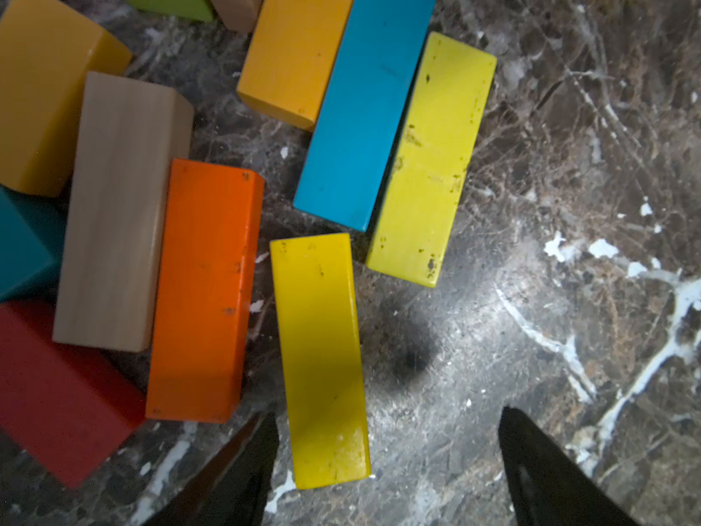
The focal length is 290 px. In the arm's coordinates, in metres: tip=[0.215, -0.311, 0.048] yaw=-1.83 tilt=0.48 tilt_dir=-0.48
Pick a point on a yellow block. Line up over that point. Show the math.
Yellow block: at (320, 355)
Where the gripper would land: (374, 376)
Error right in the image ≈ -0.022 m
Error up in the image ≈ 0.015 m
Image right, in the arm's axes = (cos(yaw), sin(yaw)) = (cos(-1.83), sin(-1.83)) = (-0.256, -0.967)
Image up, in the arm's axes = (-sin(yaw), cos(yaw)) = (0.967, -0.256)
Move = error right × image right + error up × image up = -0.022 × (-0.256, -0.967) + 0.015 × (0.967, -0.256) = (0.020, 0.017) m
Goal = tip + move = (0.215, -0.311) + (0.020, 0.017) = (0.235, -0.294) m
Distance to move = √(0.020² + 0.017²) = 0.026 m
Lined up before moving (within 0.02 m)? 0.026 ≥ 0.02, so no
